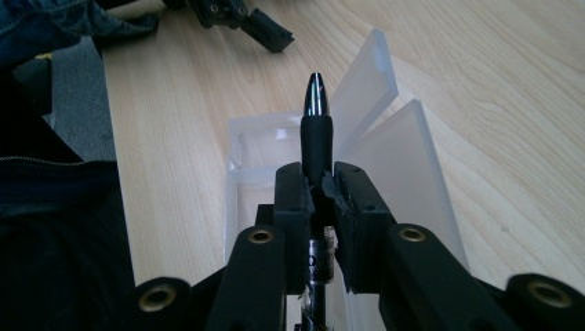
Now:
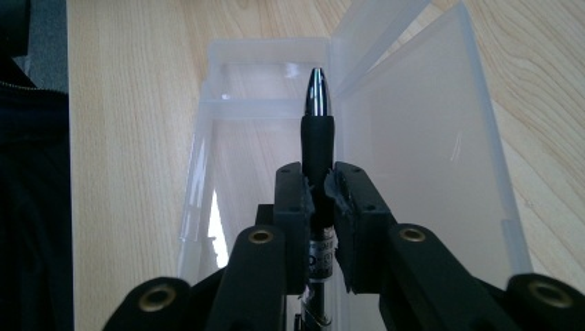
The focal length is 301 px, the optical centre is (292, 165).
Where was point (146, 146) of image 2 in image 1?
[186, 211]
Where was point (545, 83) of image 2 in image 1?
[509, 122]
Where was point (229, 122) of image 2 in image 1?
[251, 183]
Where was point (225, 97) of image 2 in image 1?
[245, 163]
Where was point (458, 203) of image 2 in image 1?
[446, 234]
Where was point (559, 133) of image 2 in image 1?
[524, 164]
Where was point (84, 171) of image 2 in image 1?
[139, 236]
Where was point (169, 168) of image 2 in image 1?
[206, 227]
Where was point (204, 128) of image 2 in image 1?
[231, 191]
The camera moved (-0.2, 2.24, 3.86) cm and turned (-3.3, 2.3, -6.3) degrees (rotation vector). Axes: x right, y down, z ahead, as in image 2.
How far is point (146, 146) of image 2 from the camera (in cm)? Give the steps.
In image 1: (186, 211)
Lens distortion: small
Without the rotation = (186, 211) rotated by (3.3, -2.3, 6.3) degrees = (169, 181)
Shift in y = 181 - 146 = 35 px
Pixels from centre = 181 - 165 = 16 px
Depth = (focal length * move down - pixels from centre * move ahead) / shift = (301 * 2.24 - 16 * 3.86) / 35 = (674.24 - 61.76) / 35 = 612.48 / 35 = 17.5 cm
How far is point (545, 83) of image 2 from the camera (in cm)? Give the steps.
In image 1: (509, 122)
Lens distortion: small
Without the rotation = (509, 122) rotated by (3.3, -2.3, 6.3) degrees = (497, 129)
Shift in x = 497 - 545 = -48 px
Pixels from centre = 497 - 292 = 205 px
Depth = (focal length * move right - pixels from centre * move ahead) / shift = (301 * (-0.2) - 205 * 3.86) / (-48) = (-60.2 - 791.3) / (-48) = -851.5 / (-48) = 17.7 cm
